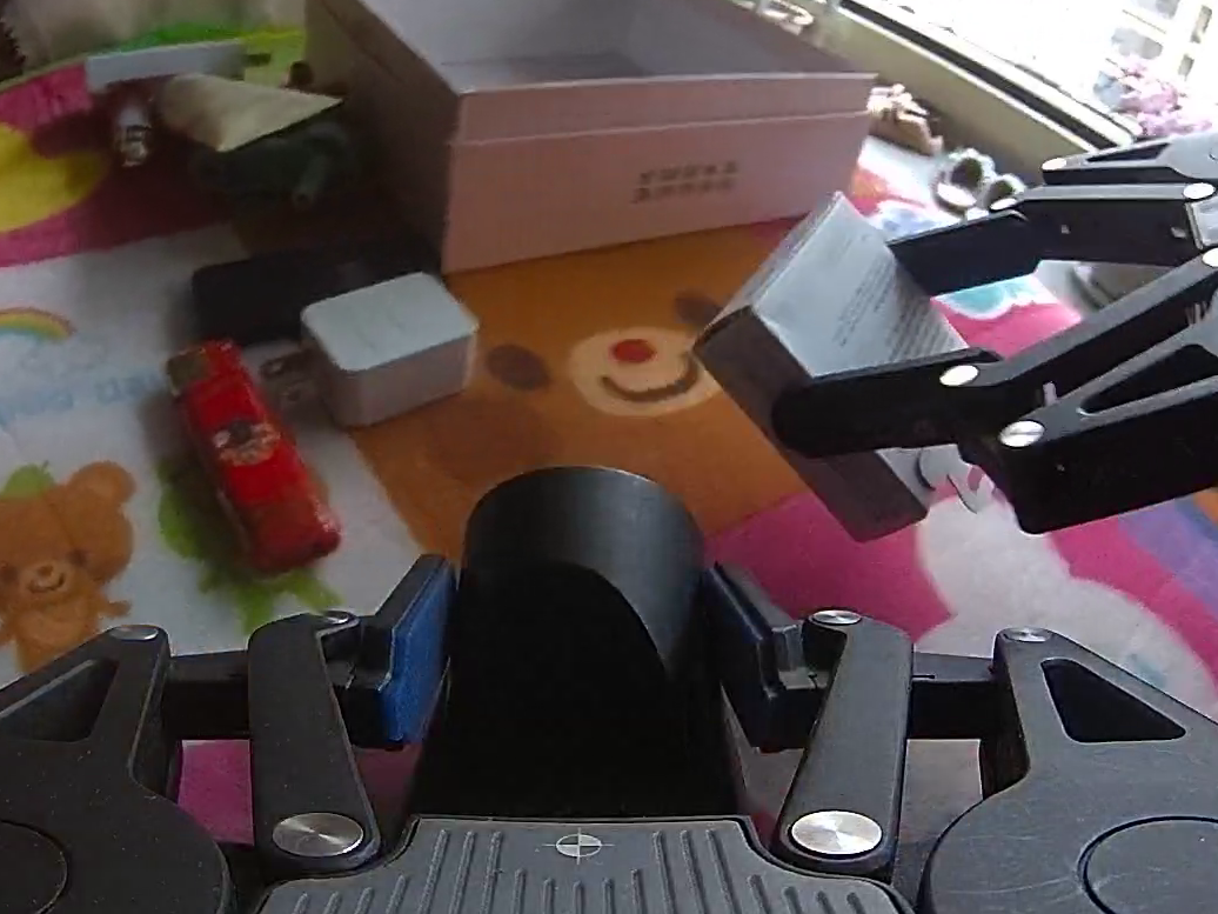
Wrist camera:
Query: In the wrist camera image, which vertical direction is the pink box at pixel <543, 101> from the white charger cube at pixel <393, 346>? Reply with down or up.
Result: up
Query: Does the white charger cube at pixel <393, 346> measure more than 2cm in width? Yes or no?
Result: yes
Query: Toward which side of the image, left or right, must the white charger cube at pixel <393, 346> move to be horizontally centred?
Result: right
